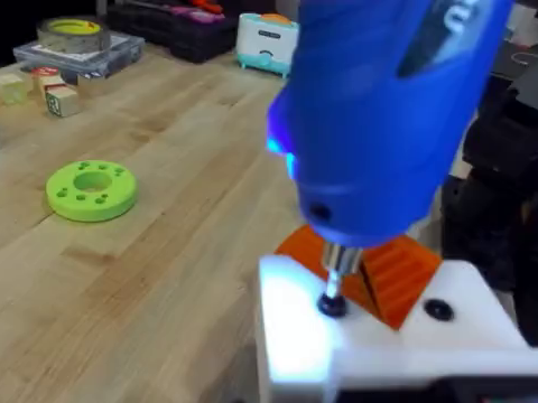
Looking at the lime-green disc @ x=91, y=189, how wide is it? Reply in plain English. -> That'd be about 8.6 cm.
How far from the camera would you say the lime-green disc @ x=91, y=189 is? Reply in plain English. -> Approximately 43.8 cm.
